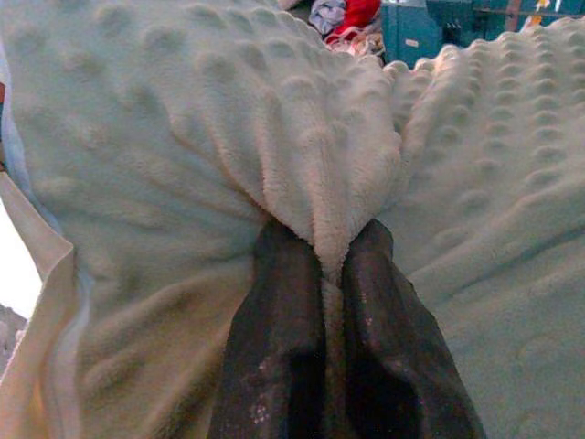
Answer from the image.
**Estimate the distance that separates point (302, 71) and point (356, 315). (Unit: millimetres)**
It's about 79 millimeters.

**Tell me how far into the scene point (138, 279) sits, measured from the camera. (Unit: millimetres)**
About 90 millimeters from the camera.

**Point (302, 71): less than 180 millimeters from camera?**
yes

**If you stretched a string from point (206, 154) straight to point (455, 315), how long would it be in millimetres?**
About 73 millimeters apart.

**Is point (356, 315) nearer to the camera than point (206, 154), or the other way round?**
Point (356, 315) is nearer.

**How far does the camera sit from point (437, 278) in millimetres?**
Maybe 96 millimeters.

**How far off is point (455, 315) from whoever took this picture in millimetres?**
Close to 91 millimeters.

